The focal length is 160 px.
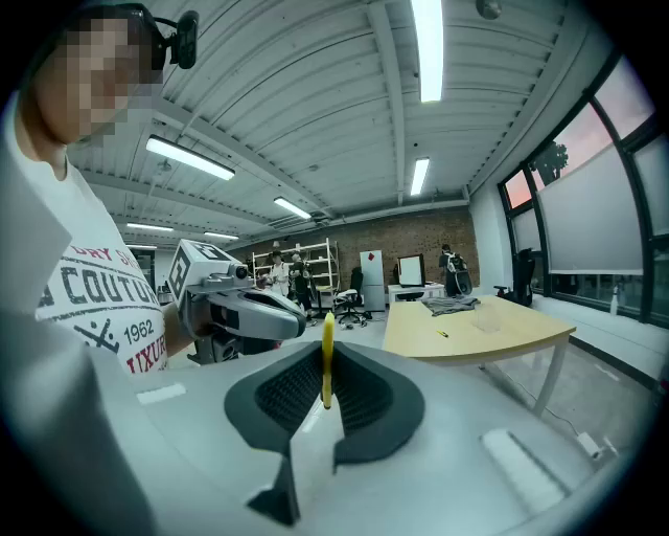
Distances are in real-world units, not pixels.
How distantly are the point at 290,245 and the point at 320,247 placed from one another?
58.90 inches

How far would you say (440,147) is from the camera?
6.414ft

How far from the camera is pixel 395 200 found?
419.0 cm

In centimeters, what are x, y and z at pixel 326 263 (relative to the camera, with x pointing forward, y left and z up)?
(509.7, 17.0, 8.2)

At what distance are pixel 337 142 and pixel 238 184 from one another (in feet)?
6.868

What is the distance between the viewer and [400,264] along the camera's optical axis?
2416 mm

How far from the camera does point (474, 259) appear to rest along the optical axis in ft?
11.453

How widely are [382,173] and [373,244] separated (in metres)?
2.192

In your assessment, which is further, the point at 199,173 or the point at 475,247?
the point at 475,247

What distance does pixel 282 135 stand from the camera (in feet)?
5.725

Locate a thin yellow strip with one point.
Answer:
(326,360)

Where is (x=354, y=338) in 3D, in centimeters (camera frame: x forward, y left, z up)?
(272.6, -42.1, -133.4)

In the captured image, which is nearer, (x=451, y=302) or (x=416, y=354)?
(x=416, y=354)

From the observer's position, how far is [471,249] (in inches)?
138.26

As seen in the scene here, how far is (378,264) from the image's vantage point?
13.066ft

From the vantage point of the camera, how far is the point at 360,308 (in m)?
4.232

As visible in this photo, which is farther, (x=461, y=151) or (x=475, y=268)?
(x=475, y=268)

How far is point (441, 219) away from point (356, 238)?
256.0 cm
